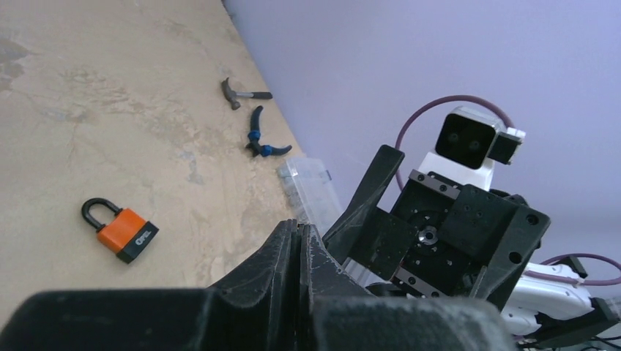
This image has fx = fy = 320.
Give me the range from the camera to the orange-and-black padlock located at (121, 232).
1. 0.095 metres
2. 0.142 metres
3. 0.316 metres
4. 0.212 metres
3.
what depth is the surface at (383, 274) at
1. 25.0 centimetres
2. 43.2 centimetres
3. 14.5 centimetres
1.
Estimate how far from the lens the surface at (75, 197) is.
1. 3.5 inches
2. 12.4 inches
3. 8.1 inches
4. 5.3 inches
2.
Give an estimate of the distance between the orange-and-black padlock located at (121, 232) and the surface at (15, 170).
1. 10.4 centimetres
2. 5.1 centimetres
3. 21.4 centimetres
1.
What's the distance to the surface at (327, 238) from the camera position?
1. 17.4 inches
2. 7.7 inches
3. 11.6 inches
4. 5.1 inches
2.
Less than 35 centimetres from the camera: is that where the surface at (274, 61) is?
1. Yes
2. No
2.
